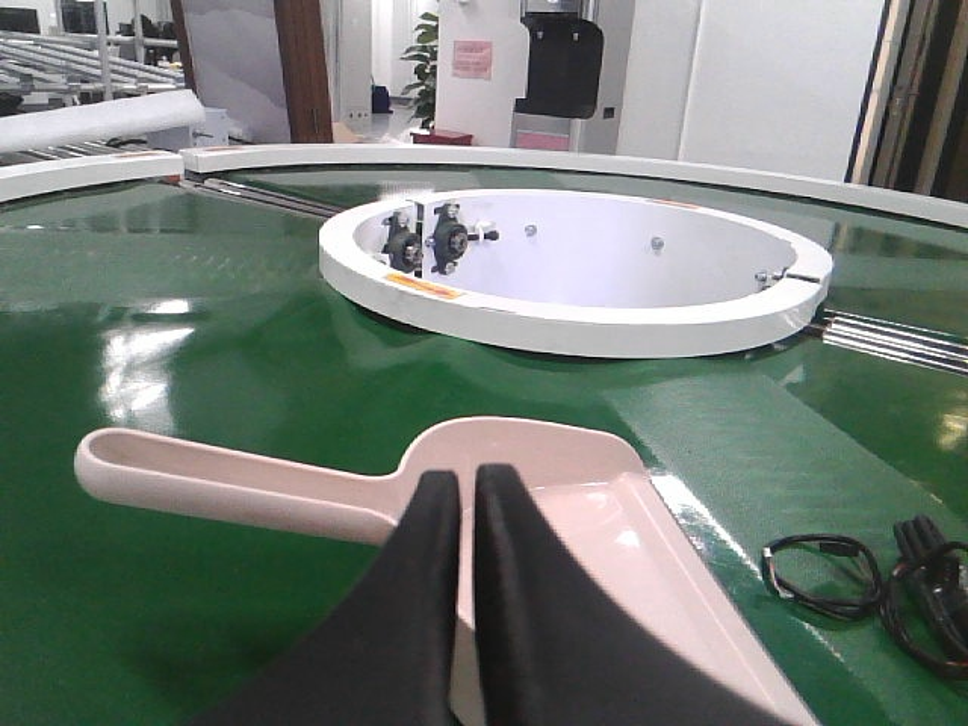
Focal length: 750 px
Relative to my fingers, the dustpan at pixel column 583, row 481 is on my right.
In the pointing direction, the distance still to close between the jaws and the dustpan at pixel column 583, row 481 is 0.276m.
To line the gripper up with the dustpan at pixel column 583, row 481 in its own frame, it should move 0.075m to the right and 0.175m down.
